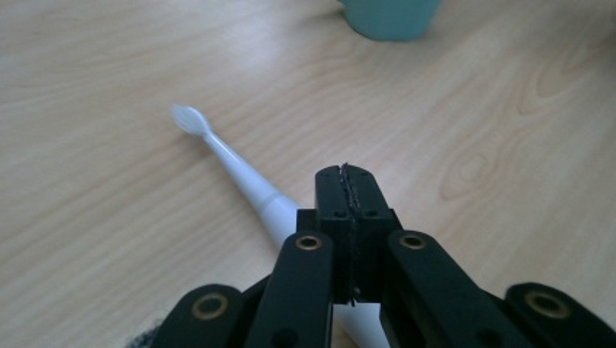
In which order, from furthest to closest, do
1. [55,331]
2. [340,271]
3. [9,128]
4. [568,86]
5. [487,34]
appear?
[487,34] → [568,86] → [9,128] → [55,331] → [340,271]

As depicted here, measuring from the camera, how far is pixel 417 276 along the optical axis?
6.1 cm

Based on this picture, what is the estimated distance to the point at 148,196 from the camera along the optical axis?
16.8cm

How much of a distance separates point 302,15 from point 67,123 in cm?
18.8

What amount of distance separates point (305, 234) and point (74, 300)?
0.128 m

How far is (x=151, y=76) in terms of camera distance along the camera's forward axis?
0.704 ft

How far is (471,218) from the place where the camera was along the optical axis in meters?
0.172

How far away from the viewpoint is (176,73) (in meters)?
0.218

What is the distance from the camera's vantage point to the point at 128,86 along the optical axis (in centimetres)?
20.9

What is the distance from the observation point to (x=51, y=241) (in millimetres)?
152

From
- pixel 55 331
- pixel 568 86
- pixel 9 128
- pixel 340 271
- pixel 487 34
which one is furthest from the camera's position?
pixel 487 34

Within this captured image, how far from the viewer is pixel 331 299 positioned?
0.064m

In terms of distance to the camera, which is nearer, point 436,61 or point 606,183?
point 606,183

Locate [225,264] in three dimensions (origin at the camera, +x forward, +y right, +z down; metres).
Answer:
(0.151, -0.040, 0.044)

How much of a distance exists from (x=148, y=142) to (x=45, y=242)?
0.070 m

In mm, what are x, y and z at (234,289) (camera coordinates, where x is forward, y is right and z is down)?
(61, -14, 22)

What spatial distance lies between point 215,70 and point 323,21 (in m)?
0.101

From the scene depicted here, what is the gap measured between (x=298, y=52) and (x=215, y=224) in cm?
14.4

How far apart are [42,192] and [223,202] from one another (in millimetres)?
95

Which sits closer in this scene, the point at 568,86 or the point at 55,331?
the point at 55,331

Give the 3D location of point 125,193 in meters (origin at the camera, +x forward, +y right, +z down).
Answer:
(0.168, -0.098, 0.010)

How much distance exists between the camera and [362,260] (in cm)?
7.9

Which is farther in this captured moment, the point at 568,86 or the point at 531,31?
the point at 531,31
